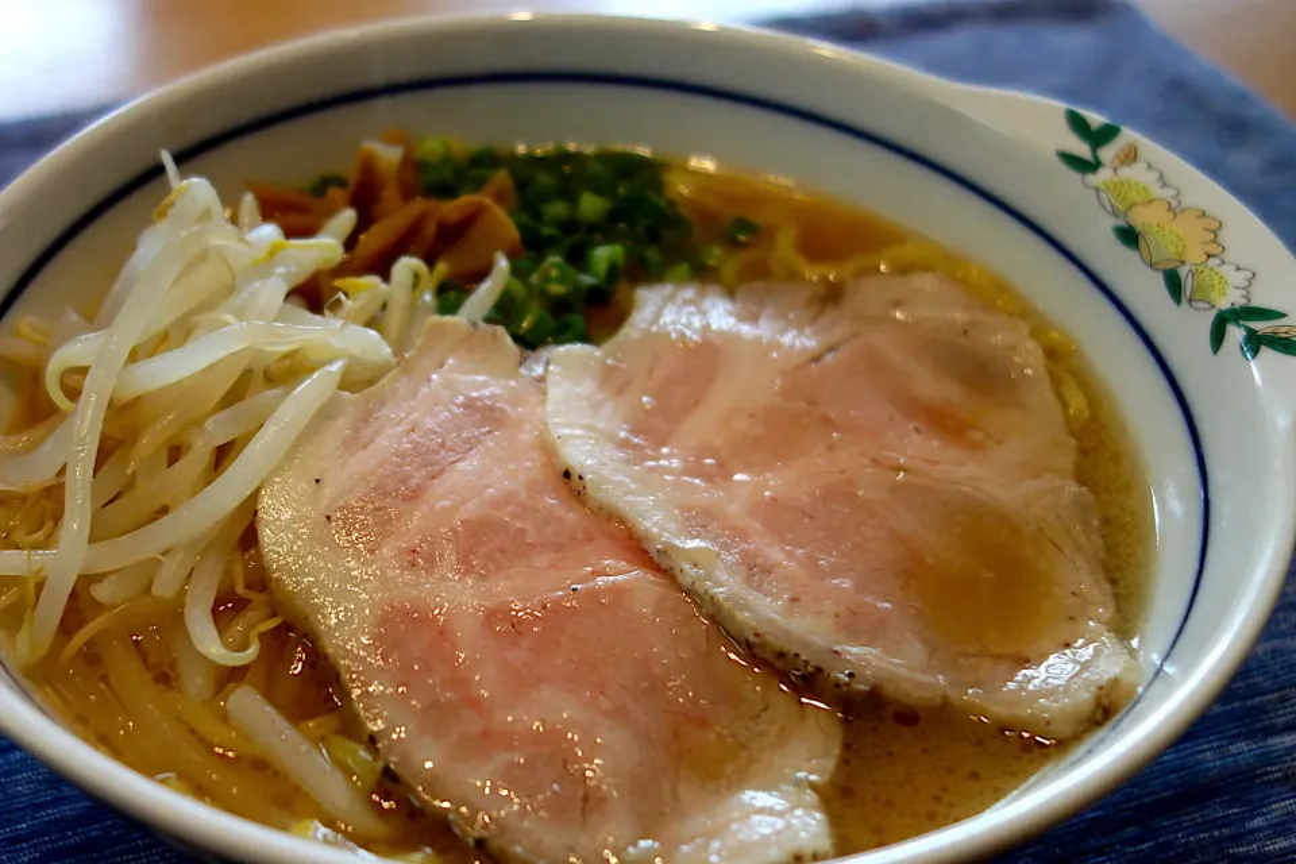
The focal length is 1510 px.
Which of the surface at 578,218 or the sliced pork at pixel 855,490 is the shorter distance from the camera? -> The sliced pork at pixel 855,490
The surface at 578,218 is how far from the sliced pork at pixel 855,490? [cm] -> 7.8 centimetres
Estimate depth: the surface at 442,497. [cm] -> 20.3 centimetres
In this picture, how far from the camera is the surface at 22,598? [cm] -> 18.9 centimetres
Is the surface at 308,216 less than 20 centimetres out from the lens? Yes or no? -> No
